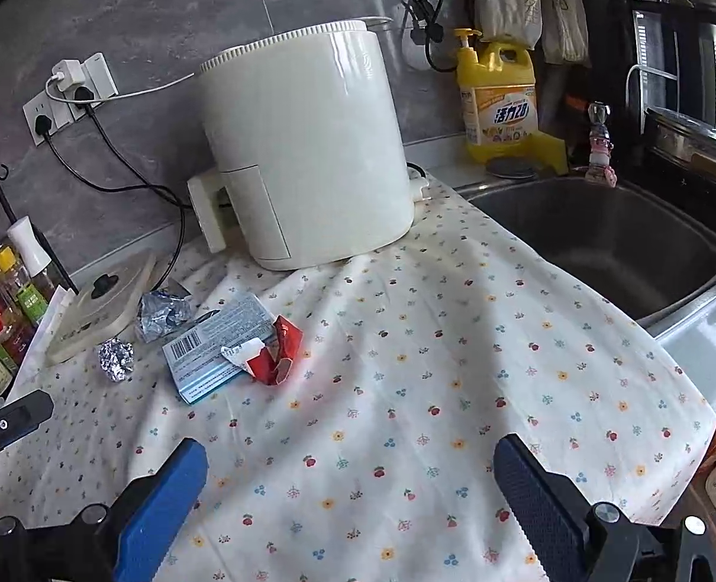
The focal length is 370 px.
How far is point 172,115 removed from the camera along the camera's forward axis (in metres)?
0.47

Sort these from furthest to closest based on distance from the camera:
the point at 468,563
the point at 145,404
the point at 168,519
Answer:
the point at 145,404
the point at 468,563
the point at 168,519

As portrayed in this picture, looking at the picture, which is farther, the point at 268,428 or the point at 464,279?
the point at 464,279

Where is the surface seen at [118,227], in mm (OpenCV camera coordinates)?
(-417, -125, 534)

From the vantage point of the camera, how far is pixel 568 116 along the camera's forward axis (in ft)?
1.84

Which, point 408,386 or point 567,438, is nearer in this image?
point 567,438

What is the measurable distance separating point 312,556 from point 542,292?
0.861 feet

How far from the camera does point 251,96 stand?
292mm

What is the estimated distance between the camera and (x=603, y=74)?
0.46m

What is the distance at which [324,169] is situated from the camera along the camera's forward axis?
340 millimetres

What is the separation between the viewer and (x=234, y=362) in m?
0.28

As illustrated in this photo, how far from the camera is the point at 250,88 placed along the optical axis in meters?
0.29

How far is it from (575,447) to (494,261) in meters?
0.19

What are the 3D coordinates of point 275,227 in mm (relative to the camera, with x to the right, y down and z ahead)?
(-85, -67, 369)

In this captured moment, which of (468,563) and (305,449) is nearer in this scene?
(468,563)

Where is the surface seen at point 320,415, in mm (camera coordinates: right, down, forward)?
(-26, 87, 242)

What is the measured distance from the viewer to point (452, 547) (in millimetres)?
151

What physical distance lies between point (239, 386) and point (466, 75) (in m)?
0.56

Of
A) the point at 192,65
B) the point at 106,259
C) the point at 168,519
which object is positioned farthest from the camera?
the point at 106,259

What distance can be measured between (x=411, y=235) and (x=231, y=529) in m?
0.34

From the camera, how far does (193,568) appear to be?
15.7cm

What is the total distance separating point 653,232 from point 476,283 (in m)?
0.38

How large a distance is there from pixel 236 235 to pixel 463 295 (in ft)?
1.09
